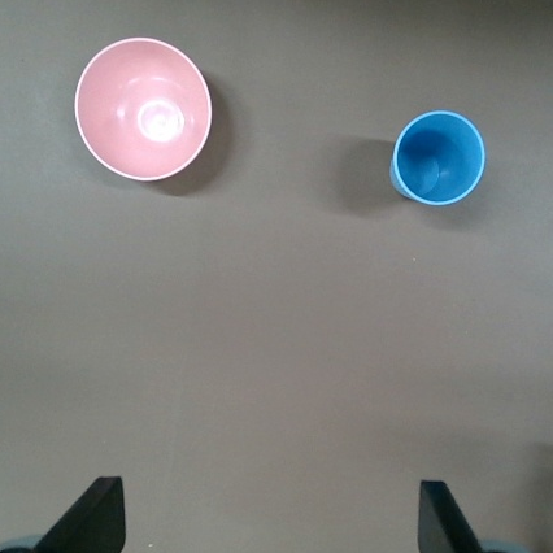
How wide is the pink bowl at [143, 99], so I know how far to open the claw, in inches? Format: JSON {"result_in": 5.2}
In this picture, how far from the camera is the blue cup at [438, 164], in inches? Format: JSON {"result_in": 21.4}
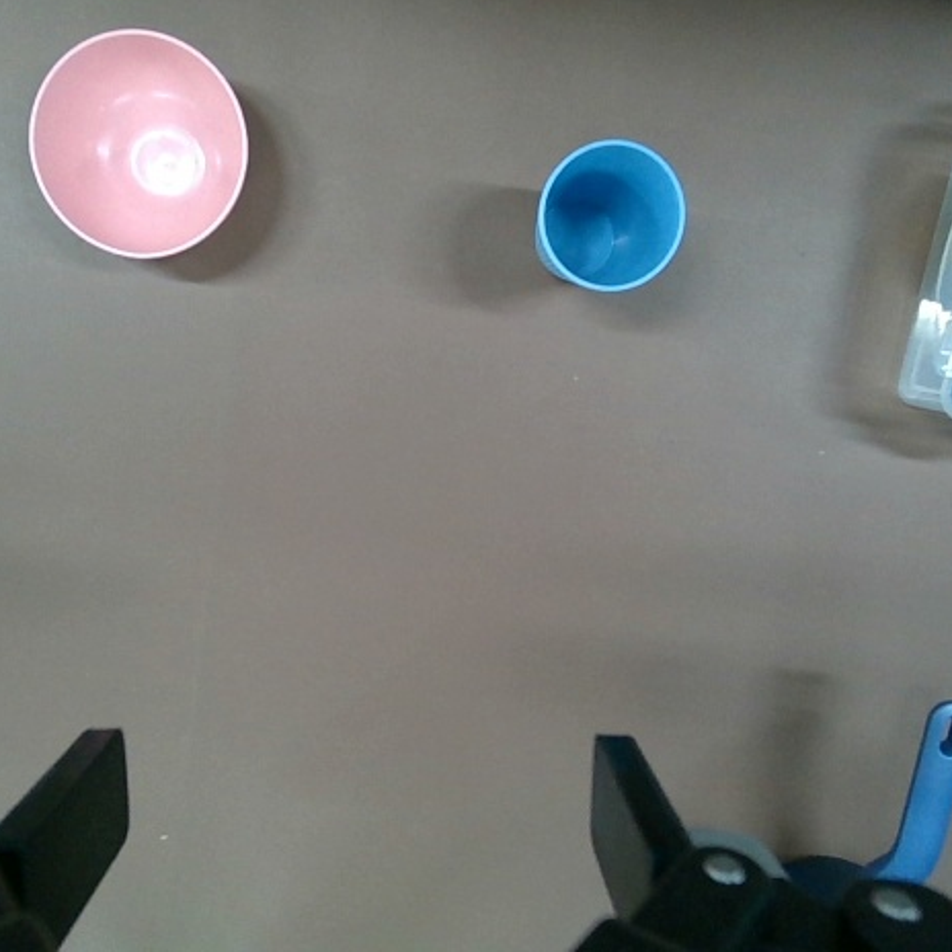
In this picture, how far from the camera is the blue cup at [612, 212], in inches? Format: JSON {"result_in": 20.7}
